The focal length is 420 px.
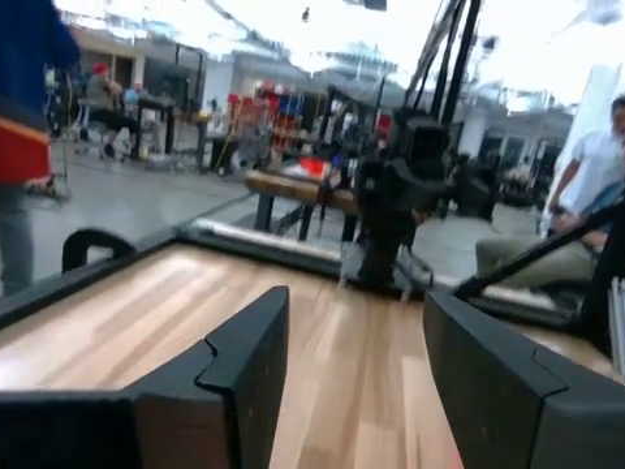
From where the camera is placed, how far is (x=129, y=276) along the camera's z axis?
596 millimetres

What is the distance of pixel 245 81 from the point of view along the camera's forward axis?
16.467 ft

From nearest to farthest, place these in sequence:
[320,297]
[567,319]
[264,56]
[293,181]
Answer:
[320,297], [567,319], [293,181], [264,56]

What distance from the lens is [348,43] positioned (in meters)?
4.679

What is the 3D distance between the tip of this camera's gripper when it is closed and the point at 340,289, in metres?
0.598

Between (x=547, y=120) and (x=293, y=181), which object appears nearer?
(x=293, y=181)

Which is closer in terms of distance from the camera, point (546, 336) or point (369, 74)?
point (546, 336)

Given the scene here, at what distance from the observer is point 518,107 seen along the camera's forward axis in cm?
448.2

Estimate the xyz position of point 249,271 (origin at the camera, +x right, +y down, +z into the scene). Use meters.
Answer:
(-0.105, 0.062, 0.706)

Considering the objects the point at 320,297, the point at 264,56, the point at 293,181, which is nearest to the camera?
the point at 320,297

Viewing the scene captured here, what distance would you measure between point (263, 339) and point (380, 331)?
525mm

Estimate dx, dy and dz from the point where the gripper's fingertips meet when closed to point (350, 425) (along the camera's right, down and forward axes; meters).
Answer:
(0.022, 0.154, 0.272)

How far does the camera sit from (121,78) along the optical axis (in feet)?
16.502

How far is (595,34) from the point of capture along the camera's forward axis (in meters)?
4.092

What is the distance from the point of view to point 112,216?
139.05 inches

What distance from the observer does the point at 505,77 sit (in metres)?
4.434

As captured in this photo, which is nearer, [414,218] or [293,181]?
[414,218]

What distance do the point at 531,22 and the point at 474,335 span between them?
5184 millimetres

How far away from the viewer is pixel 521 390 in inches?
2.47

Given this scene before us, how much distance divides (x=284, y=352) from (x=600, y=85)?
501.2 cm

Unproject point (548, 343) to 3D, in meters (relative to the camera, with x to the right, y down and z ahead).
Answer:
(0.369, 0.170, 0.642)

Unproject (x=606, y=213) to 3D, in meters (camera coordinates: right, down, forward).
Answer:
(0.455, -0.033, 0.636)

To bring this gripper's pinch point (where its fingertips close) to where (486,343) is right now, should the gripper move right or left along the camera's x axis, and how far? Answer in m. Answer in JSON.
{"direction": "right", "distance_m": 0.018}

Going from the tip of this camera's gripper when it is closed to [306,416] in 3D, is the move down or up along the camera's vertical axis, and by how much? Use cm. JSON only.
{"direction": "down", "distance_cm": 14.6}

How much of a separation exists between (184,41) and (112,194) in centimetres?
211.3

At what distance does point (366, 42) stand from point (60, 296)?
15.644 ft

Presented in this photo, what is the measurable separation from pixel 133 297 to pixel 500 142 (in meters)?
4.764
